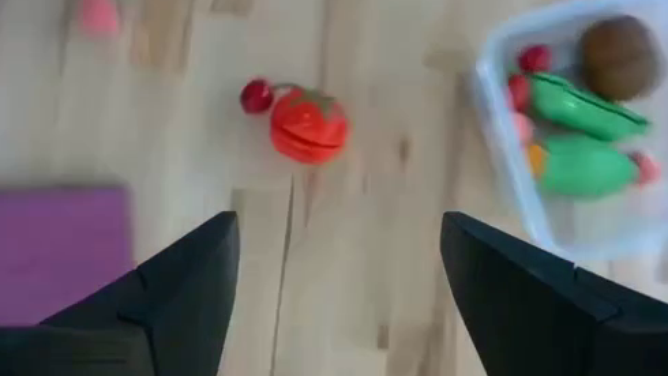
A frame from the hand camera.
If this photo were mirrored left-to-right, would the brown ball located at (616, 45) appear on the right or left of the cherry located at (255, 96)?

left

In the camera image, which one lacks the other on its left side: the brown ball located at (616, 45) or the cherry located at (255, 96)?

the cherry

